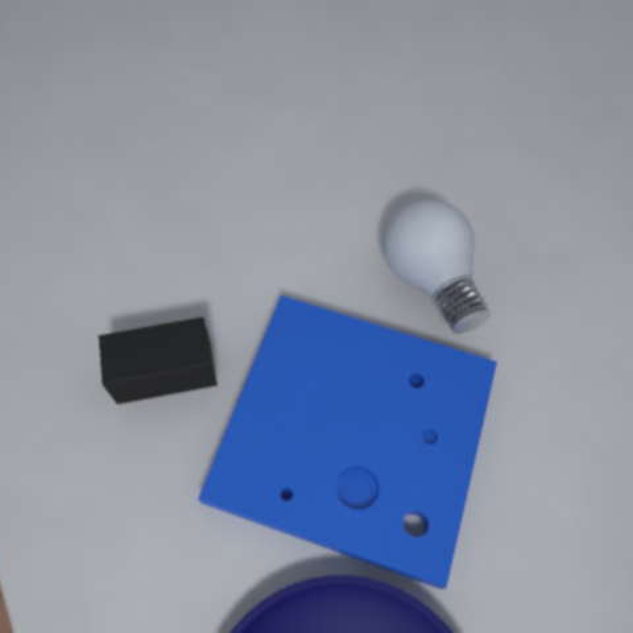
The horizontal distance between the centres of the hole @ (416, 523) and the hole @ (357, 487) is 1.4 inches.
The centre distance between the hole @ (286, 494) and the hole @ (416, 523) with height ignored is 2.8 inches.
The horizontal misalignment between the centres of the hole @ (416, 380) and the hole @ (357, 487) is 2.8 inches.
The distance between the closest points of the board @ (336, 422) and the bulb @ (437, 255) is 0.3 inches.
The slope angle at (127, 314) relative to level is 0°.
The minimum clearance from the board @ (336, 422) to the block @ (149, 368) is 0.7 inches.
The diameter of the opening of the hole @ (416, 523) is 0.5 inches.
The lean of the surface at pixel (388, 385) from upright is 90°.
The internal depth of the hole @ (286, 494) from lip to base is 0.4 inches.
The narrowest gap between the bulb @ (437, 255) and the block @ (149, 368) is 4.7 inches.
